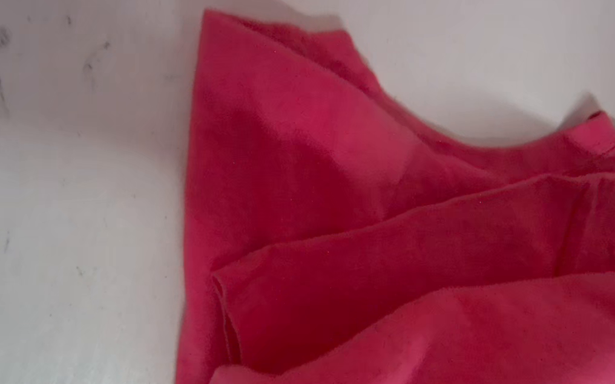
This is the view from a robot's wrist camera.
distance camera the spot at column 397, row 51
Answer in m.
About 0.175 m

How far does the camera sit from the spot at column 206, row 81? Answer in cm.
About 14.5 cm

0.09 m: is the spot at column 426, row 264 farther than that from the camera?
Yes

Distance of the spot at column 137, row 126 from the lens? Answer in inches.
About 5.5 in

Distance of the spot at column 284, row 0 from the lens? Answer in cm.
About 15.6 cm

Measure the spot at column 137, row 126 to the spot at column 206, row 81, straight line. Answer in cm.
About 2.7 cm

